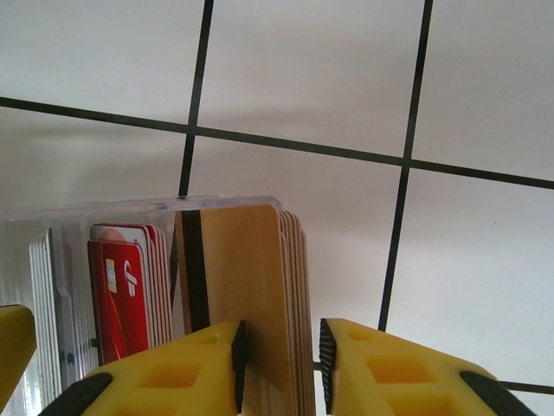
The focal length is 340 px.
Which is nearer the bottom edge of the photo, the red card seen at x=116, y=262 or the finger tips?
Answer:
The finger tips.
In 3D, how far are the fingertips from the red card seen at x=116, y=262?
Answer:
About 0.055 m.
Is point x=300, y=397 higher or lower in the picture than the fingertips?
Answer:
Lower.
